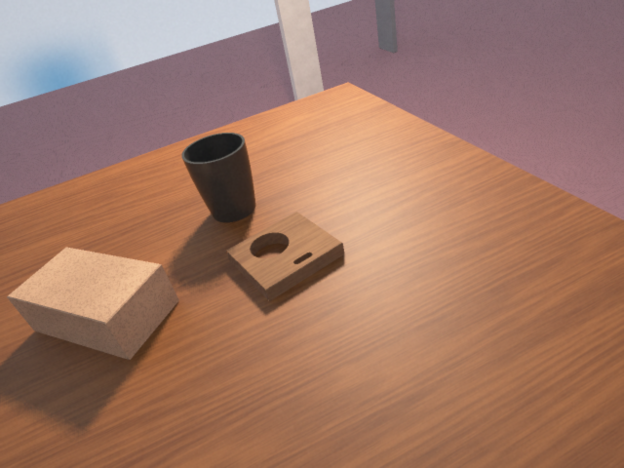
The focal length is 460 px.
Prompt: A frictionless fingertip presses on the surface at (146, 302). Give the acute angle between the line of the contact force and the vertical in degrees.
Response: 90

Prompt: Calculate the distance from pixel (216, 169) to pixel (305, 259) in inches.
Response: 4.6

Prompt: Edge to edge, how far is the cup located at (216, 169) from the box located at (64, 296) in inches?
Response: 3.8

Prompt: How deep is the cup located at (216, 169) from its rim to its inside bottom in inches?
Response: 2.7

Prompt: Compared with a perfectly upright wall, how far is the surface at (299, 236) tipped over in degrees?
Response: 90

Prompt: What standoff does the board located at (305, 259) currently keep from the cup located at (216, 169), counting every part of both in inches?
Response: 1.8

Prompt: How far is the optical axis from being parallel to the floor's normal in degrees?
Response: 53

